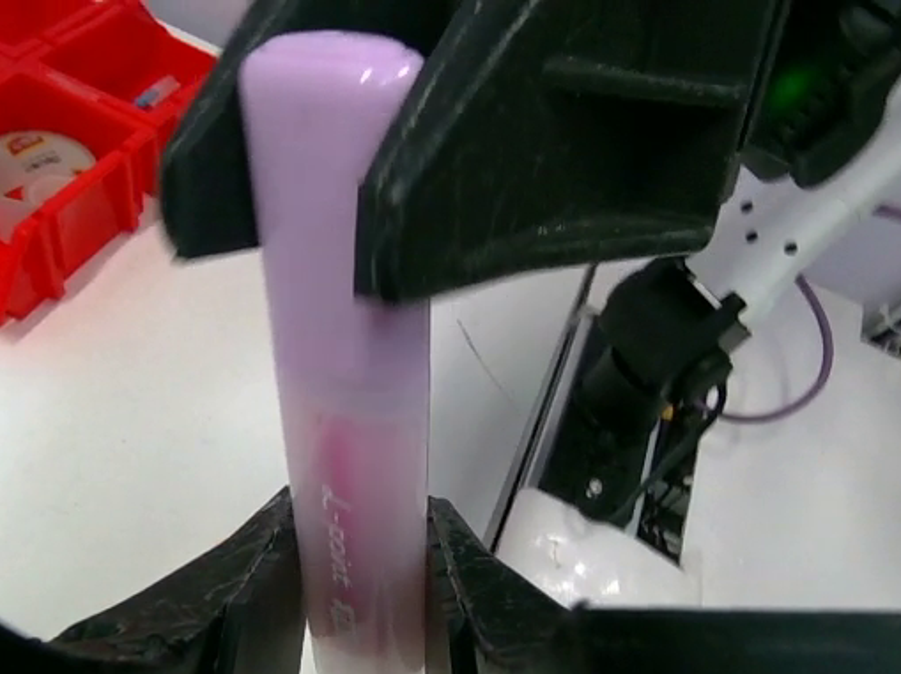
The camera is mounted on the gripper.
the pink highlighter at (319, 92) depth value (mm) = 70
